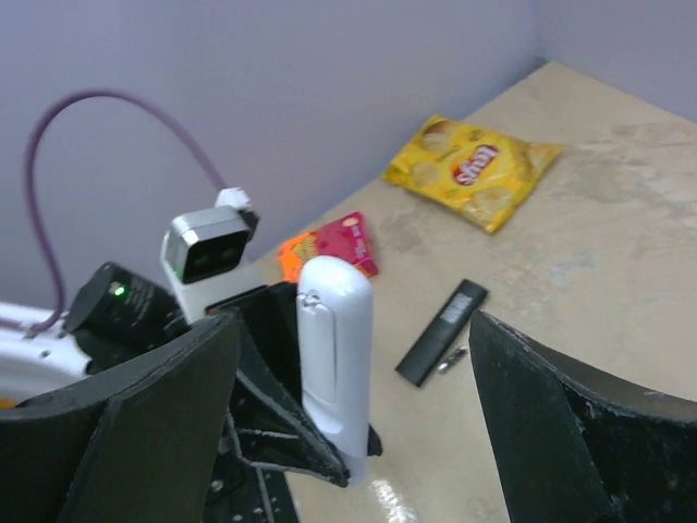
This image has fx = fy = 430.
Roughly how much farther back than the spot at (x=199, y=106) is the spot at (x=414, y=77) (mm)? About 110 mm further away.
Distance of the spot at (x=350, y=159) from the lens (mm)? The depth is 759 mm.
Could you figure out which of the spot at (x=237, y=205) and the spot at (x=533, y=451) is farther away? The spot at (x=237, y=205) is further away.
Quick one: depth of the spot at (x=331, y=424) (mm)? Somewhere near 235 mm.
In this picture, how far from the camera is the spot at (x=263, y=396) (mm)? Its depth is about 246 mm.
